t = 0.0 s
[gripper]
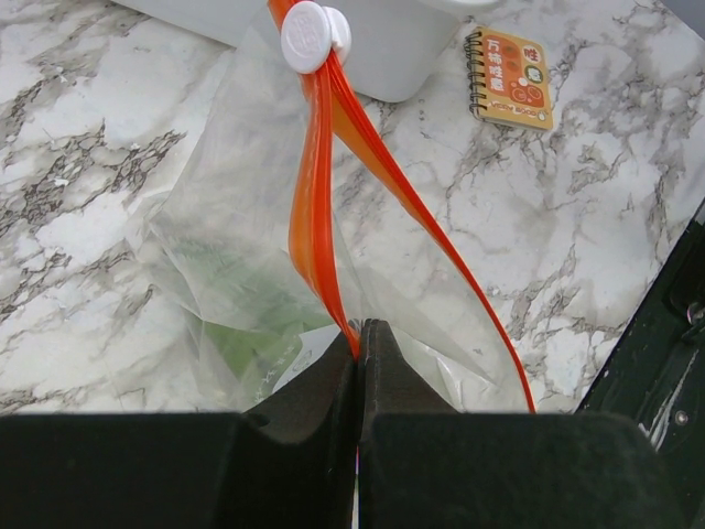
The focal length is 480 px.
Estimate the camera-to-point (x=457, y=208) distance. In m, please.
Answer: 0.407
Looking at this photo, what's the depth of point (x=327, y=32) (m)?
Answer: 0.112
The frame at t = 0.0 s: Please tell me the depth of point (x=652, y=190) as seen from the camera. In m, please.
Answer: 0.460
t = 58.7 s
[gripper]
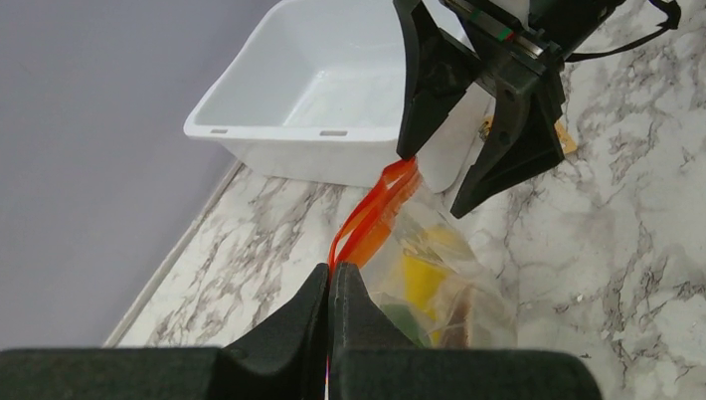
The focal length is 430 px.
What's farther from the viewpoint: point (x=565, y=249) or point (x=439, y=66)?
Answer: point (x=565, y=249)
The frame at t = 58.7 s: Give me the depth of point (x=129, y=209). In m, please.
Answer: 0.694
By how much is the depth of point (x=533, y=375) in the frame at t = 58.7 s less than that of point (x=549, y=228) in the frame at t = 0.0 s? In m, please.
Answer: 0.388
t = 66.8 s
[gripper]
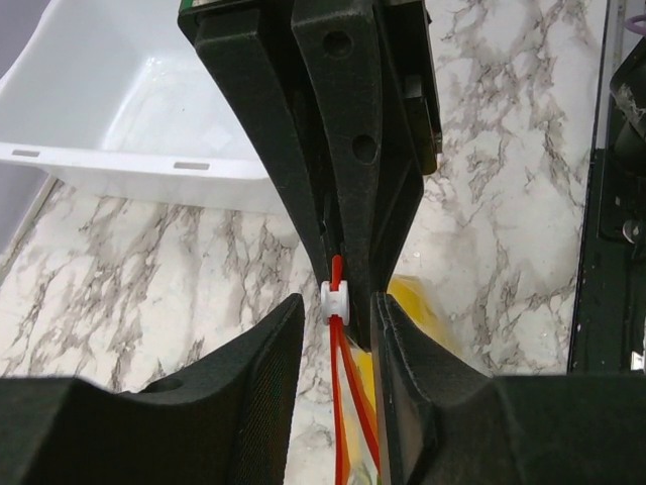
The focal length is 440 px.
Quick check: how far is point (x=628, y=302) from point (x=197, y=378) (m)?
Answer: 0.444
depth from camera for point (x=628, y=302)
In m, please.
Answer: 0.392
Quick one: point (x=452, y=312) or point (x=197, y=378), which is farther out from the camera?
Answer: point (x=452, y=312)
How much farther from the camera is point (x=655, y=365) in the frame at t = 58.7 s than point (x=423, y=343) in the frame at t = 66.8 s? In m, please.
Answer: 0.240
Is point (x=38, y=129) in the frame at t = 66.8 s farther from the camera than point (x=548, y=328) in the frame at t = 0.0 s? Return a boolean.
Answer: true
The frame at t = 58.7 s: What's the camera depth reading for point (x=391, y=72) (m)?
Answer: 0.741
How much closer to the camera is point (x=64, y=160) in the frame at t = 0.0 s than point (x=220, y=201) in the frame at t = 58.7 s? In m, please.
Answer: 0.407
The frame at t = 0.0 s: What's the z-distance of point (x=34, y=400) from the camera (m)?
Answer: 0.304
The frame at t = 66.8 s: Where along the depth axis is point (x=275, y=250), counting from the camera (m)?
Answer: 0.525
